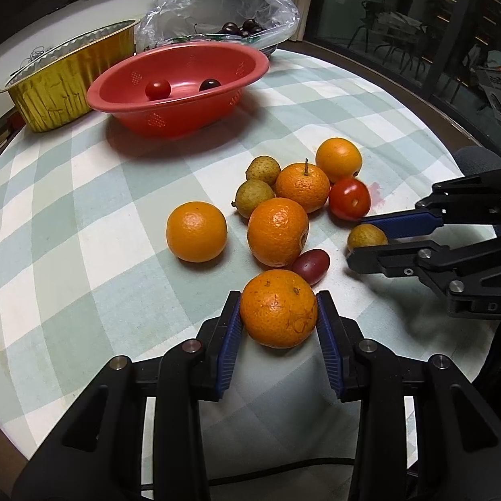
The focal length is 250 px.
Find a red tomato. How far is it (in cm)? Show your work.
Position in the image: (350, 199)
Endpoints: (349, 177), (349, 220)
Span in the image = 220 - 177 = 43 px
True span ≈ 3.0 cm
Distance = focal length · true span / span in the image = 250 · 3.0 / 43 = 17.4 cm
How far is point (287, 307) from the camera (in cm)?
9.9
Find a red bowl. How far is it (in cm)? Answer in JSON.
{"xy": [184, 65], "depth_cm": 25.4}
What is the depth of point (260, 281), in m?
0.11
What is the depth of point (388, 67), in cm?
177.6
